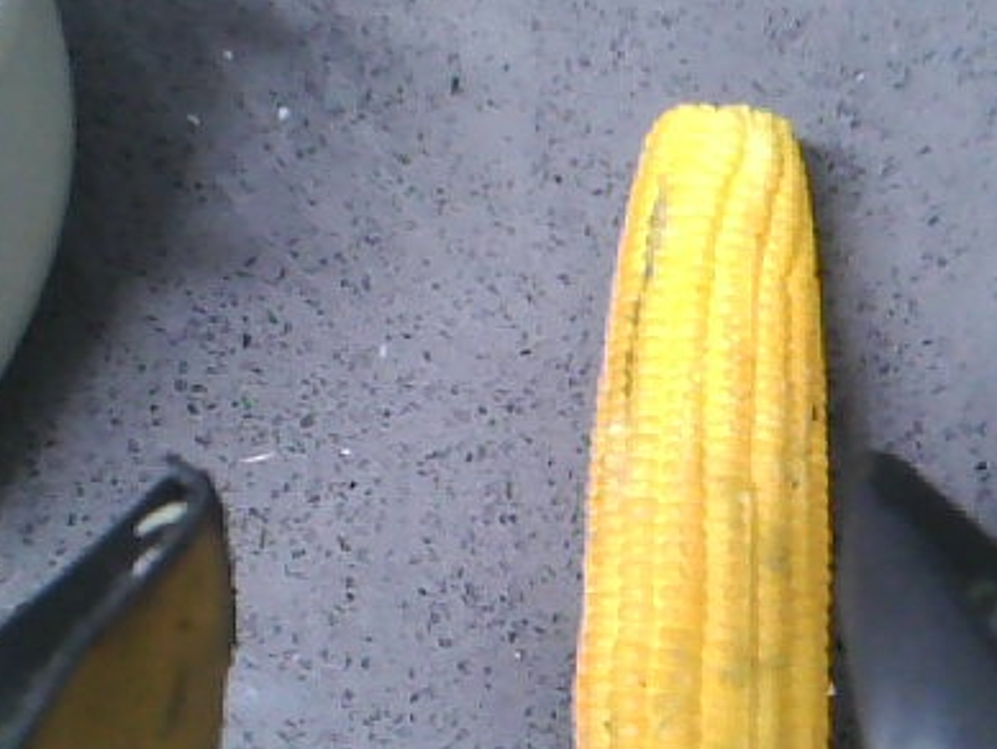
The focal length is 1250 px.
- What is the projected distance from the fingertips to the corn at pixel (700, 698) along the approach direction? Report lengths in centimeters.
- 8.8 centimetres
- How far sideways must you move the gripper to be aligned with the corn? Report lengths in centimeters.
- 3.3 centimetres right
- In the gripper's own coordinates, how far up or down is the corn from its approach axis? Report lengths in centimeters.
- 9.6 centimetres down
